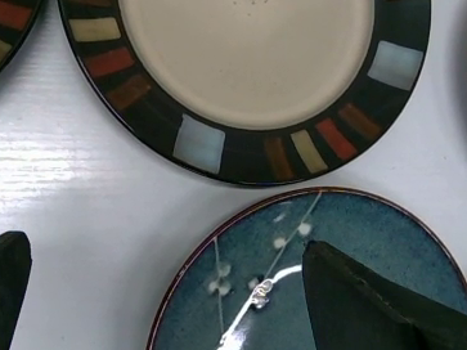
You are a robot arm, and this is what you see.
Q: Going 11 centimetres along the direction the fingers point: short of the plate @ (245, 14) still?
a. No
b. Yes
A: b
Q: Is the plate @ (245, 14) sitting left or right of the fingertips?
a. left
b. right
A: b
